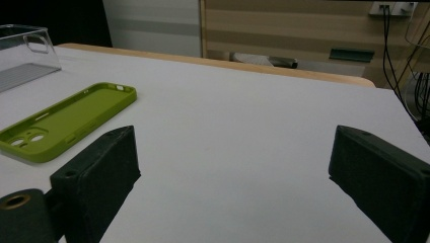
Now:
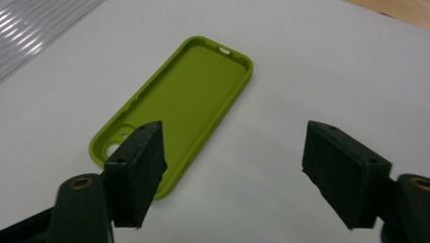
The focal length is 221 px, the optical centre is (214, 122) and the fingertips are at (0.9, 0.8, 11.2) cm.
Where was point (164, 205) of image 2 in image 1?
[46, 165]
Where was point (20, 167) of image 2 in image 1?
out of view
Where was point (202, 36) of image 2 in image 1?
[106, 82]
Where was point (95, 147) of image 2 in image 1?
[1, 137]
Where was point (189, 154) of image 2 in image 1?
[75, 131]
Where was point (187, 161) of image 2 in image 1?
[74, 137]
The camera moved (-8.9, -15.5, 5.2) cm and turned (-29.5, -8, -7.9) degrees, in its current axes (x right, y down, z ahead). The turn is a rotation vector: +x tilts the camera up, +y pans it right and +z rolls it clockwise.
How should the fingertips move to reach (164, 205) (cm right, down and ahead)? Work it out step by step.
Match in image 1: (46, 165)
Lens distortion: small
Corrected for the turn = (46, 165) rotated by (29.5, 8, 7.9) degrees = (86, 28)
Disparity in y = 28 - 205 = -177 px
Pixels from centre = 28 - 122 = -94 px
Depth = (focal length * move down - pixels from centre * move ahead) / disparity = (221 * (-15.5) - (-94) * 5.2) / (-177) = (-3425.5 - (-488.8)) / (-177) = -2936.7 / (-177) = 16.6 cm
Right of the camera = (x - centre x) * depth / focal length = (164 - 214) * 16.6 / 221 = -3.8 cm
Down from the camera = (y - centre y) * depth / focal length = (205 - 122) * 16.6 / 221 = 6.2 cm
Offset = (right, down, depth) - fingertips = (-3.8, 6.2, 16.6) - (0.9, 0.8, 11.2) = (-4.7, 5.4, 5.4) cm
If I closed now, would that point be between the fingertips? no
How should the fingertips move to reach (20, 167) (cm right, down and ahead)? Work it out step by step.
Match in image 1: out of view, so can't triangulate
Depth by eye ≈ 18.1 cm
Right of the camera ≈ -16.0 cm
Down from the camera ≈ 3.8 cm
Offset = (right, down, depth) - fingertips = (-16.0, 3.8, 18.1) - (0.9, 0.8, 11.2) = (-16.9, 3.0, 6.9) cm
If I closed now, would that point be between the fingertips? no
